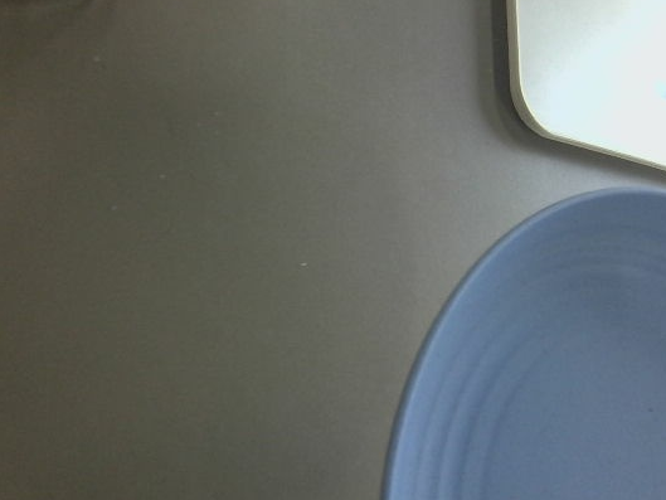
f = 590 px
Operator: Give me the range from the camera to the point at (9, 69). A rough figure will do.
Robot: The point at (9, 69) lies at roughly 24 centimetres from the camera.
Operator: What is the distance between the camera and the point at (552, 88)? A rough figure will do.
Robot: In this image, the depth of the point at (552, 88) is roughly 42 centimetres.
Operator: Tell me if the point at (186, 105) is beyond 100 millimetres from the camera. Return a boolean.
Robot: True
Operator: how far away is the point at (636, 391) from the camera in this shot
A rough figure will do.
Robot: Measured from the camera, the point at (636, 391) is 21 centimetres away.
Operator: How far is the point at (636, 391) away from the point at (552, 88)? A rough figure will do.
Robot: Going straight from the point at (636, 391) to the point at (552, 88) covers 27 centimetres.
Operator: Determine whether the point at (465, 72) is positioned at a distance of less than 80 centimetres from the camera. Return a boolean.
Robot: True
